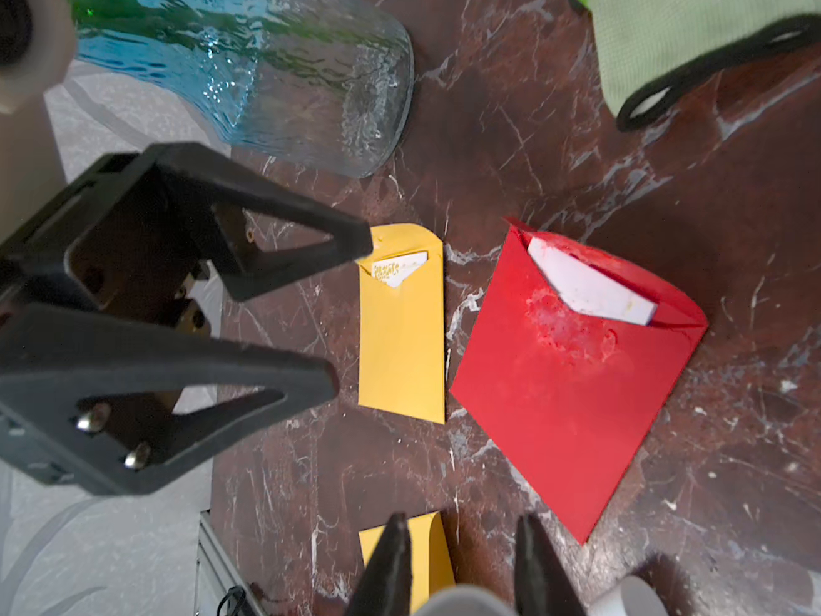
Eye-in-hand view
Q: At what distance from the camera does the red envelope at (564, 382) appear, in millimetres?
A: ~207 mm.
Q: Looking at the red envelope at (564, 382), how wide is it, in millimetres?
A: ~108 mm.
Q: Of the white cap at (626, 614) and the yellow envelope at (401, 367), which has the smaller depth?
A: The white cap.
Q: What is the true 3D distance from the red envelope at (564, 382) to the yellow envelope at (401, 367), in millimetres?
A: ~139 mm.
